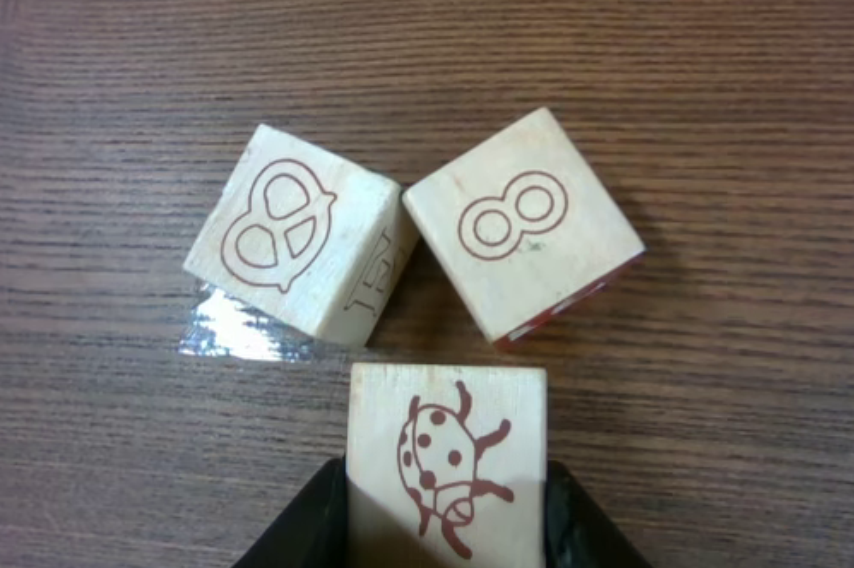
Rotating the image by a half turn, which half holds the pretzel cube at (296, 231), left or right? Right.
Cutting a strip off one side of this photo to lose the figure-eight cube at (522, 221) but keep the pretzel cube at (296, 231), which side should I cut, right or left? Right.
